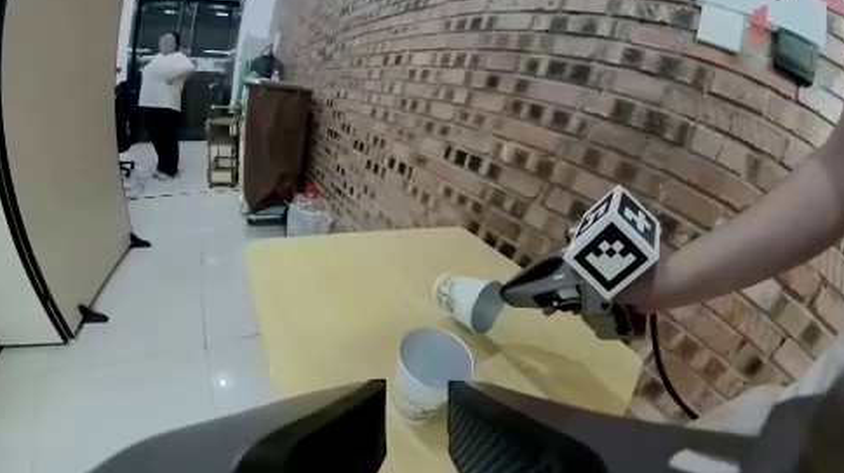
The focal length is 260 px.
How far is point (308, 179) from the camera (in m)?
1.943
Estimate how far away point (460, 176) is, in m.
0.796
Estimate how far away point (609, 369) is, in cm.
39.4
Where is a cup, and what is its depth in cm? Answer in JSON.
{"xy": [472, 301], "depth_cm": 34.7}
